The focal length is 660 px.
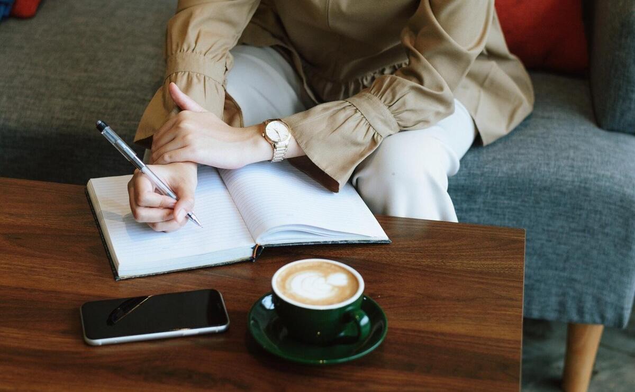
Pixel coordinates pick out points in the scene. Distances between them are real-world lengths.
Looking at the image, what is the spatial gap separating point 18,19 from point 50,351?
1452 mm

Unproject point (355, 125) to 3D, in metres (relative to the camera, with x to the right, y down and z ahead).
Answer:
(0.06, -0.11, 1.01)

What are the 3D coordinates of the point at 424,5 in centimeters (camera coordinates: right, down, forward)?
(17, -31, 108)

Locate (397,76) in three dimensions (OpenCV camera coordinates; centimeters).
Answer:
(13, -19, 106)

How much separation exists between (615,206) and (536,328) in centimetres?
48

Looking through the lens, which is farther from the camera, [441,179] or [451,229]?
[441,179]

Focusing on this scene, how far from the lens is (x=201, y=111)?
1.01 m

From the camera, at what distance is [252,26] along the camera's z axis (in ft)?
4.49

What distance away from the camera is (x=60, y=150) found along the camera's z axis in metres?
1.46

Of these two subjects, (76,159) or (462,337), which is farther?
(76,159)

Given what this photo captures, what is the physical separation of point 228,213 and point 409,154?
1.08 feet

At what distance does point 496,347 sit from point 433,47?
55cm

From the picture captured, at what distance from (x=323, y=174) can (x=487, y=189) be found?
1.49ft

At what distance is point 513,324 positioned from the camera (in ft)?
2.34

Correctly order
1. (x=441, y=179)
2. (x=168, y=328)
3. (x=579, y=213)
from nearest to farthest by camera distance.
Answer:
1. (x=168, y=328)
2. (x=441, y=179)
3. (x=579, y=213)

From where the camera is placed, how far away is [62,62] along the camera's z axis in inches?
63.3

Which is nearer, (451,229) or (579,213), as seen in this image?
(451,229)

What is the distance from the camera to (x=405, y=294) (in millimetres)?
755

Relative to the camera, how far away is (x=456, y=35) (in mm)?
1075

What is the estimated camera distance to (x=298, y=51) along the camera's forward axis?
1364 mm

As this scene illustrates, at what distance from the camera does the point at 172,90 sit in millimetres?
1004

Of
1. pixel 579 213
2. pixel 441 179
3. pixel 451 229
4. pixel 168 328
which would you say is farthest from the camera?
pixel 579 213

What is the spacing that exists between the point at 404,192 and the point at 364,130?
12 cm
